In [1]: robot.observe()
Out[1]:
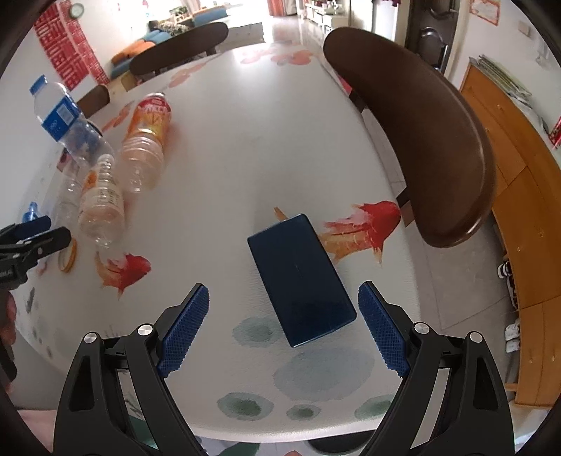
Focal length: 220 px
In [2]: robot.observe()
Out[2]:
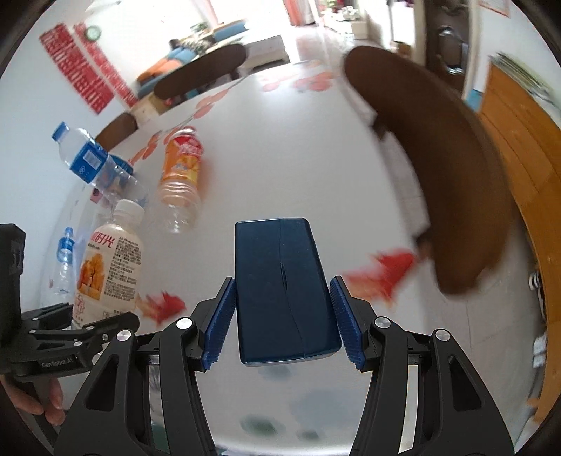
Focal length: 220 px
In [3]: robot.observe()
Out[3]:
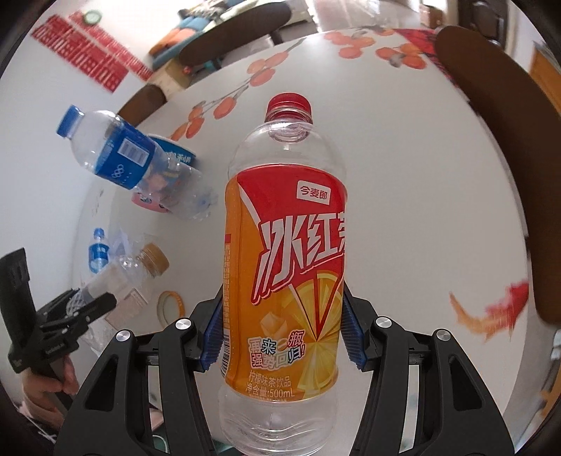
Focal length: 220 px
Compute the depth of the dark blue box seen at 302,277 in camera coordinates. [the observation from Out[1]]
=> ~6.0 in
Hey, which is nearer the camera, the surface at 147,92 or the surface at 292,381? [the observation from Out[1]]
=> the surface at 292,381
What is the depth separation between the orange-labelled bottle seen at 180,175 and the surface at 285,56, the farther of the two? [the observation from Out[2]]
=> ~78.4 in
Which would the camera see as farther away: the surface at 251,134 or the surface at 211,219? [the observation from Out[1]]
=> the surface at 251,134
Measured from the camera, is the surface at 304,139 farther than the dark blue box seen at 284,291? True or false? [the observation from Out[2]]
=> true
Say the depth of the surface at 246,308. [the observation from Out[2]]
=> ~4.2 in
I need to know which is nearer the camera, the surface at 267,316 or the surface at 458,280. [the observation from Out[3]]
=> the surface at 267,316
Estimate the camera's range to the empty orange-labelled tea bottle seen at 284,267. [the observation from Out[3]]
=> ~3.1 in
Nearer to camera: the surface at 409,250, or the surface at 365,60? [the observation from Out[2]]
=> the surface at 409,250
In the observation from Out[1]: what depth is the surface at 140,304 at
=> ~6.8 in
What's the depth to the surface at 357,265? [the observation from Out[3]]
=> ~7.7 in
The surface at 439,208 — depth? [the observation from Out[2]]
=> ~6.7 in
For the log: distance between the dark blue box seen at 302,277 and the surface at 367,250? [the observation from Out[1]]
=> ~2.5 in
